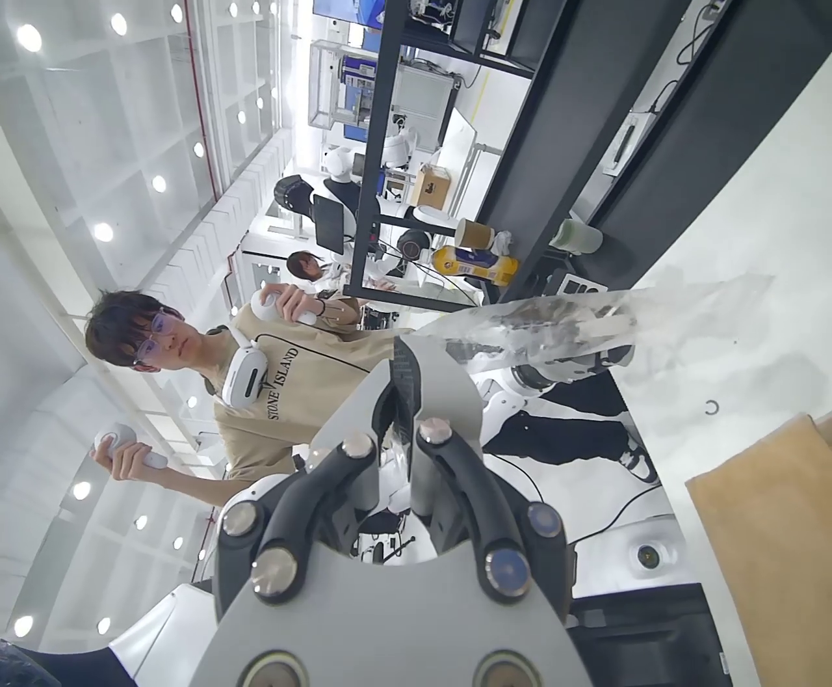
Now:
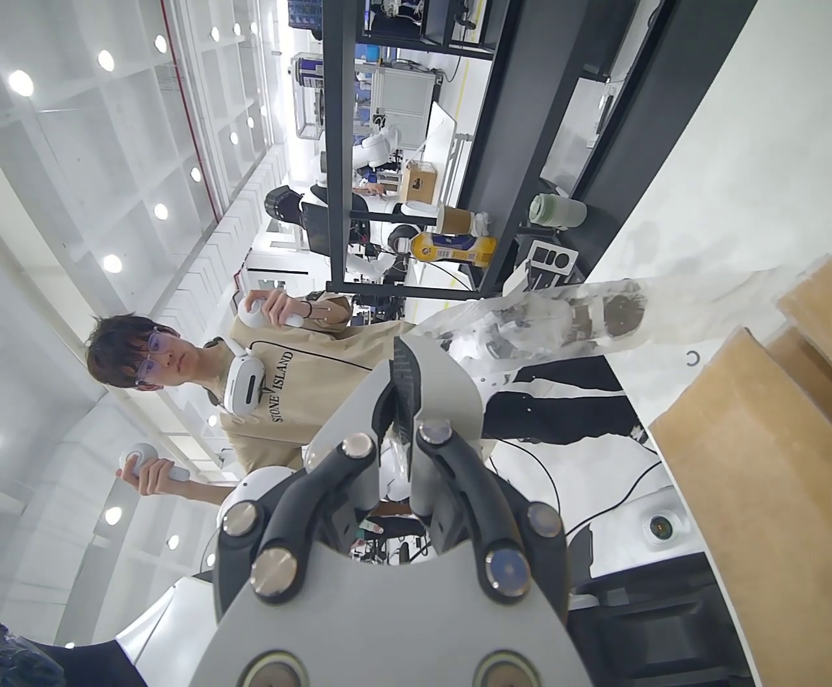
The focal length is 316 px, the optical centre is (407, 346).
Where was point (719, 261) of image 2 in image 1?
[749, 317]
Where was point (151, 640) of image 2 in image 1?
[151, 652]
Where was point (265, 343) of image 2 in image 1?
[271, 337]
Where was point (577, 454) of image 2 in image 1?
[565, 474]
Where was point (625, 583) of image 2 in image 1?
[604, 605]
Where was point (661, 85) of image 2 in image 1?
[692, 126]
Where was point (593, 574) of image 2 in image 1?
[574, 594]
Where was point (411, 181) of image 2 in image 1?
[424, 185]
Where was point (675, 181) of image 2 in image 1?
[711, 231]
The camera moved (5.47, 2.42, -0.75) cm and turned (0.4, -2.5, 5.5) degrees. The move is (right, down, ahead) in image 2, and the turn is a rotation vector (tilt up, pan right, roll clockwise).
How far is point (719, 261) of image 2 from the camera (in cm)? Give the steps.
Match in image 1: (749, 317)
Lens distortion: too large to triangulate
Depth ≈ 32.3 cm
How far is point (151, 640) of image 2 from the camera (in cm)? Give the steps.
Match in image 1: (151, 652)
Lens distortion: too large to triangulate
Depth ≈ 31.3 cm
